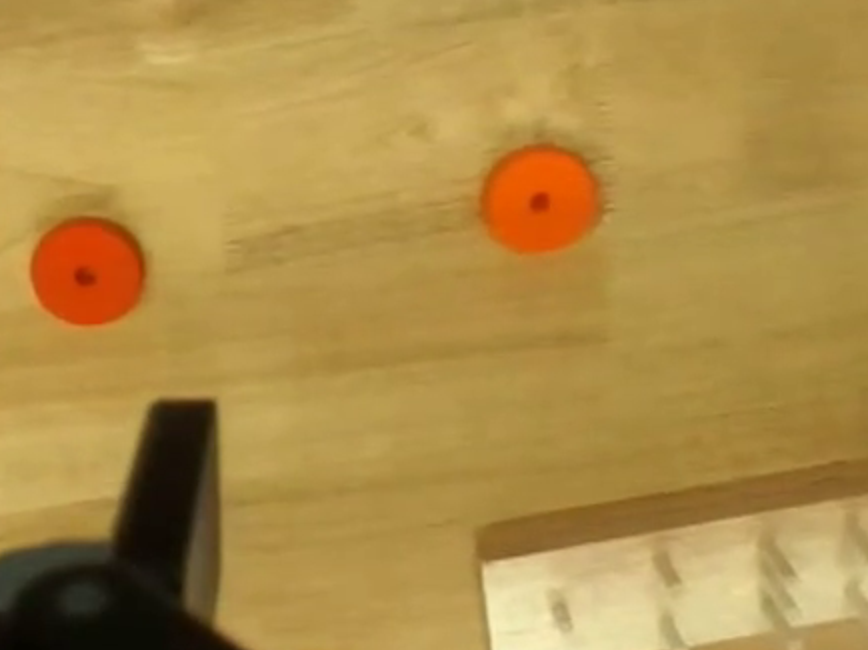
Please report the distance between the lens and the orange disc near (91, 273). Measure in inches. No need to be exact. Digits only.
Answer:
19
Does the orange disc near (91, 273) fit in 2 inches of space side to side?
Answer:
yes
